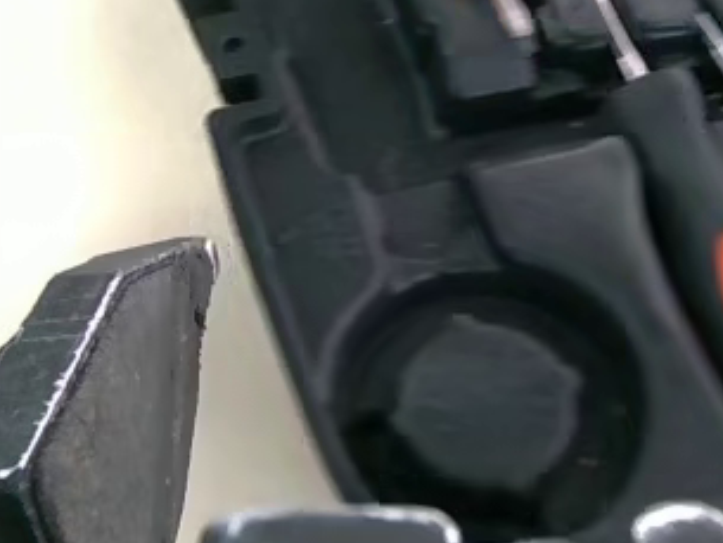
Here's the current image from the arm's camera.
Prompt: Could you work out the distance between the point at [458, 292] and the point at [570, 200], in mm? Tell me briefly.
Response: The vector from the point at [458, 292] to the point at [570, 200] has a length of 30mm.

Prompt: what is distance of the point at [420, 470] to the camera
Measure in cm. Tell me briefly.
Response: From where the picture was taken, the point at [420, 470] is about 16.1cm away.

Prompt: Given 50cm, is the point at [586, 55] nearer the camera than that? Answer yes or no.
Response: Yes.

